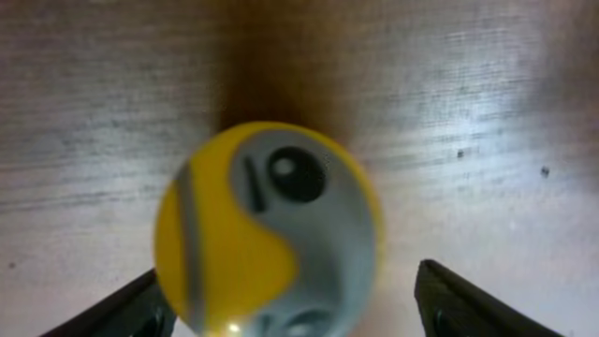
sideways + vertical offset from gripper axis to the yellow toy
Left 0.6 centimeters and up 3.2 centimeters
